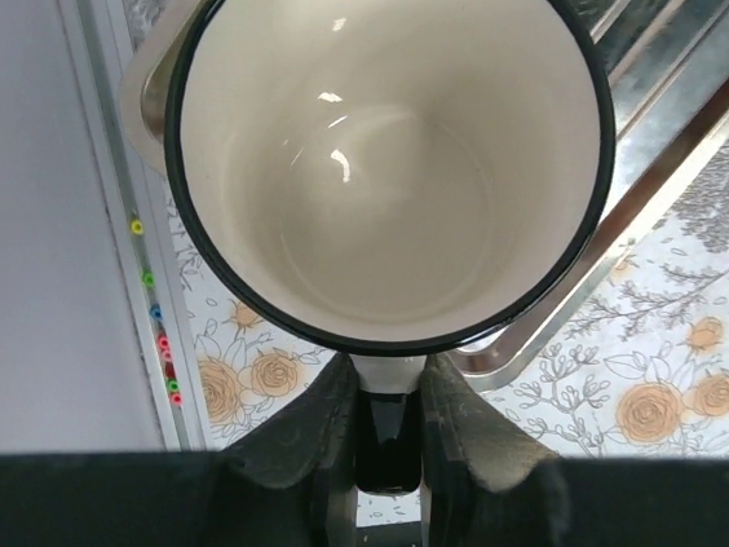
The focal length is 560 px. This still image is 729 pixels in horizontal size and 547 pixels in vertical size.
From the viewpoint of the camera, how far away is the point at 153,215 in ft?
1.037

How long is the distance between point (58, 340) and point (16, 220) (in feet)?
0.193

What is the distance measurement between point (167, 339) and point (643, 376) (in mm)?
275

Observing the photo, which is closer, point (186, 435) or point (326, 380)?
point (326, 380)

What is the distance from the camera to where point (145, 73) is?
28.6 cm

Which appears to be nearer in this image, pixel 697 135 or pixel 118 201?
pixel 697 135

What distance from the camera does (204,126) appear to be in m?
0.120

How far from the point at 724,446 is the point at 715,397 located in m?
0.033

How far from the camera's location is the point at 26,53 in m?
0.282

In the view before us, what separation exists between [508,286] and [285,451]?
0.063 m

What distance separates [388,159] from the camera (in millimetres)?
154

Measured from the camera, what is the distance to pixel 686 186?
288 millimetres

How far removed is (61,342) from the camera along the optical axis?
0.276 m

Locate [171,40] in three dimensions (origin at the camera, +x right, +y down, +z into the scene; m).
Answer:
(-0.094, -0.114, 0.281)

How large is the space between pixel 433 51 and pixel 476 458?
0.103m

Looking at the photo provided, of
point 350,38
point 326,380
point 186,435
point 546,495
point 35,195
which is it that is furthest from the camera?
point 186,435

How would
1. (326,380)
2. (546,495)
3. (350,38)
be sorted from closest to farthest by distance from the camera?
(546,495), (326,380), (350,38)

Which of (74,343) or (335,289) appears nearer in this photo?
(335,289)

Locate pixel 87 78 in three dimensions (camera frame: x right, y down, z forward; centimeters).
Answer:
(-14.8, -10.4, 31.1)

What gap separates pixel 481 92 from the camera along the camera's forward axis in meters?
0.138

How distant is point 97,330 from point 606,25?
310 millimetres

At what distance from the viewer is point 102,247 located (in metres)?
0.325

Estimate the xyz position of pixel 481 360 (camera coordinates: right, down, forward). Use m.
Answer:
(0.067, 0.049, 0.310)
